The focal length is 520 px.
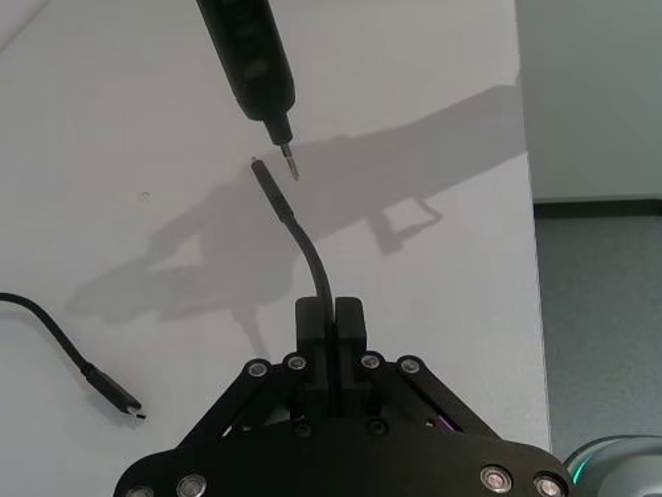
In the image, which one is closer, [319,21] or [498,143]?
[498,143]

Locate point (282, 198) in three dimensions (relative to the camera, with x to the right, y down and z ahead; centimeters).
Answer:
(-3.2, -3.3, 34.0)

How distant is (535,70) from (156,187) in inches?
35.18

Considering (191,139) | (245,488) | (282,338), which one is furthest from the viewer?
(191,139)

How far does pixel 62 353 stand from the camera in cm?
31.5

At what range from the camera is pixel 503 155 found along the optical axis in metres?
0.33

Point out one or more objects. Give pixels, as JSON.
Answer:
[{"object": "cable", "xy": [309, 249]}]

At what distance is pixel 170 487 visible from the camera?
0.11 meters

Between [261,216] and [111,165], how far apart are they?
0.532ft

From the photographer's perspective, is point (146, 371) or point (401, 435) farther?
point (146, 371)

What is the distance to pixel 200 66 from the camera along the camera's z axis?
497 mm

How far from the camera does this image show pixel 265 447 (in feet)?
0.37

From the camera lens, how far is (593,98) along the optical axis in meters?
1.06

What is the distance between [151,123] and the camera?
1.479 feet

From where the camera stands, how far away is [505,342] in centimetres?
25.1

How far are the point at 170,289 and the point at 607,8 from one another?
0.95m

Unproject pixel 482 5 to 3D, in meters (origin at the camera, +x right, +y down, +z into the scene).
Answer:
(0.131, -0.211, 0.459)

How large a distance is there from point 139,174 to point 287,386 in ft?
1.02
